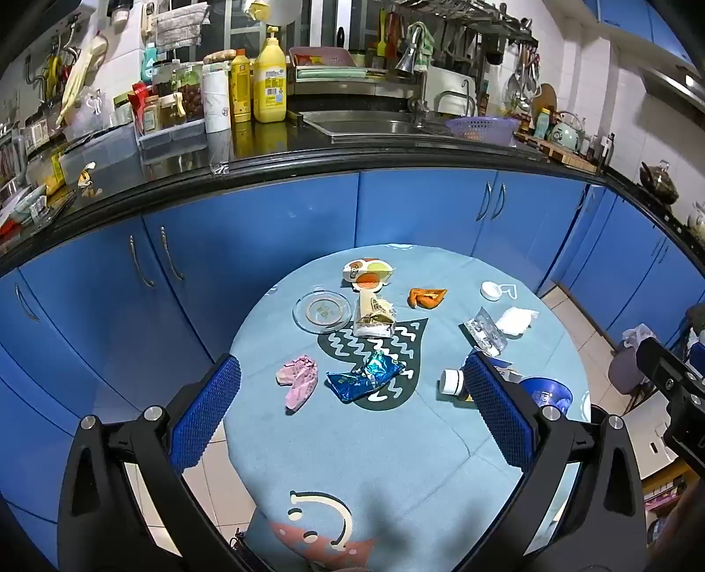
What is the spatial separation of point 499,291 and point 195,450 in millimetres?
490

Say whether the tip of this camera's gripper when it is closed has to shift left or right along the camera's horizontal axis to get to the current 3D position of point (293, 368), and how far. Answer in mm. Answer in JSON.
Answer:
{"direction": "left", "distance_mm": 68}

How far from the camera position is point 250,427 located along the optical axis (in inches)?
10.26

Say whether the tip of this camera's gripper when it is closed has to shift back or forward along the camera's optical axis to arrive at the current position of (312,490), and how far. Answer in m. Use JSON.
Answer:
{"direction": "forward", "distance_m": 0.083}

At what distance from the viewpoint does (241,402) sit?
0.925 feet

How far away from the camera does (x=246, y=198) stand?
0.39 meters

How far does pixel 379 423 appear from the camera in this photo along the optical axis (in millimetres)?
276

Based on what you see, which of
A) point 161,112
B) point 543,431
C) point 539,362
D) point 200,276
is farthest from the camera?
point 161,112

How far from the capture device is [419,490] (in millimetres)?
215

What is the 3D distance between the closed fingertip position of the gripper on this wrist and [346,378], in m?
0.19

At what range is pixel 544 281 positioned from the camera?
1163mm

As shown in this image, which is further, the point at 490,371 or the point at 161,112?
the point at 161,112

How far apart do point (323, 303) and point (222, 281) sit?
0.676 ft

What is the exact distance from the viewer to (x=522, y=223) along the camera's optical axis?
738 millimetres

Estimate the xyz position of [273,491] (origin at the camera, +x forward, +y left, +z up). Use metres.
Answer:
(0.209, 0.079, -0.210)

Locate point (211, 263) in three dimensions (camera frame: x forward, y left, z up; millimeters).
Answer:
(430, 244, 36)

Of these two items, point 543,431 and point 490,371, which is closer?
point 543,431

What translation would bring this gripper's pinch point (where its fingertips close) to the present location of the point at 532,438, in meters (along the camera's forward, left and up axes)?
(-0.073, -0.053, -0.011)

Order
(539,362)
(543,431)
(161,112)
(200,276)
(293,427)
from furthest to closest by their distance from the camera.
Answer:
(161,112) > (200,276) > (539,362) > (293,427) > (543,431)

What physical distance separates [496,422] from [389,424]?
226 millimetres

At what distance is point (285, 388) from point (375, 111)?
2.979ft

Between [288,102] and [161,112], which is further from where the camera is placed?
[288,102]

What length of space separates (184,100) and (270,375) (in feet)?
2.45

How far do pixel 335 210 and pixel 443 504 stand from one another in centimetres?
46.3

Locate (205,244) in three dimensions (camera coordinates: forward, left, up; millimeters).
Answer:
(402, 242, 66)

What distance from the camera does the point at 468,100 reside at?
0.84m

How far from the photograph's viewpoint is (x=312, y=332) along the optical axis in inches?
14.56
